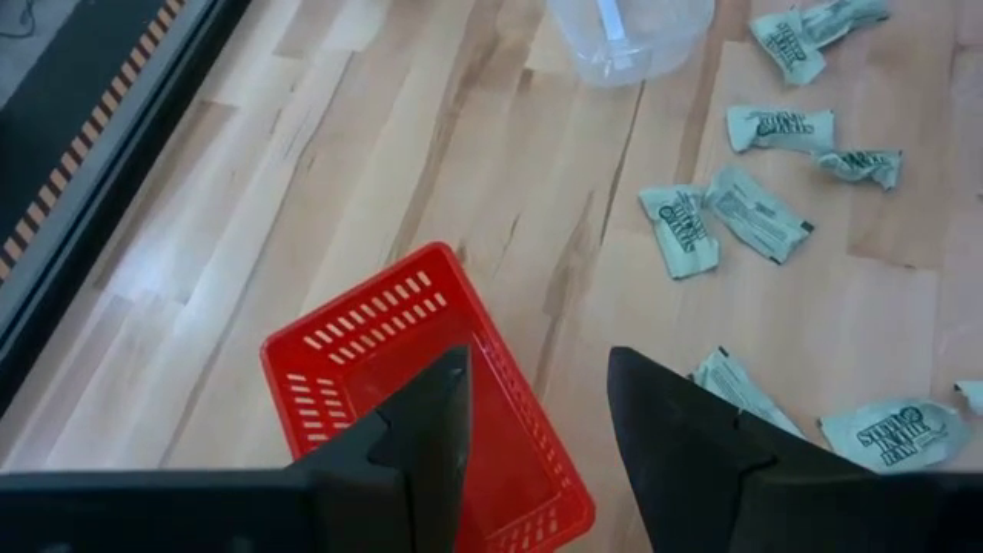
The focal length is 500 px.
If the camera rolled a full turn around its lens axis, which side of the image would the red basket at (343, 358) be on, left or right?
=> left
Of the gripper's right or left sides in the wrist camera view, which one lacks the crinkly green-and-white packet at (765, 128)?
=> left
